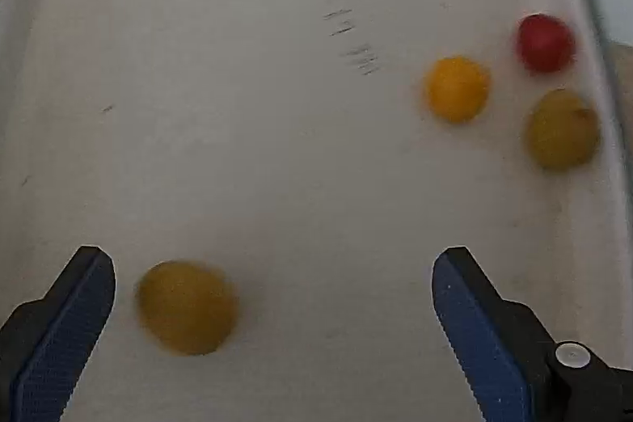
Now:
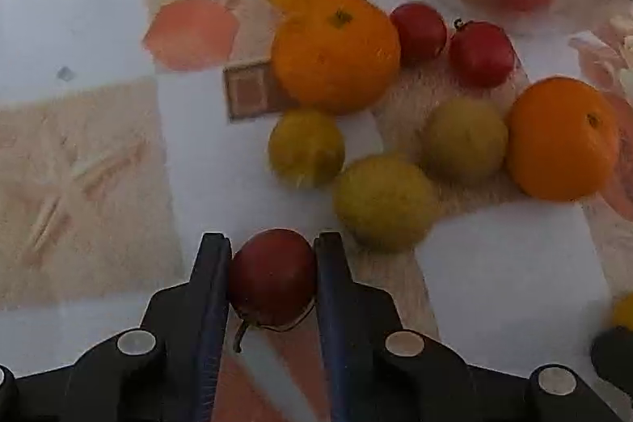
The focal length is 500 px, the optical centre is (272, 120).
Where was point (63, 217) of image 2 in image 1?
out of view
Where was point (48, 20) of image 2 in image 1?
out of view
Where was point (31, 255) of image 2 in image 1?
out of view
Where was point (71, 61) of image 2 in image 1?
out of view
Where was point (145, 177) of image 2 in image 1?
out of view
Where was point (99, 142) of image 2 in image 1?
out of view
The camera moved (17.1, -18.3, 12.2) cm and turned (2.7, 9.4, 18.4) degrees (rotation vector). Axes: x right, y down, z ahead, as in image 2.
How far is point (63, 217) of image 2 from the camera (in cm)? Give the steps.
Match in image 1: out of view, so can't triangulate
Depth ≈ 13.3 cm
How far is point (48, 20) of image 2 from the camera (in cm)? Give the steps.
Match in image 1: out of view, so can't triangulate
Depth ≈ 16.2 cm
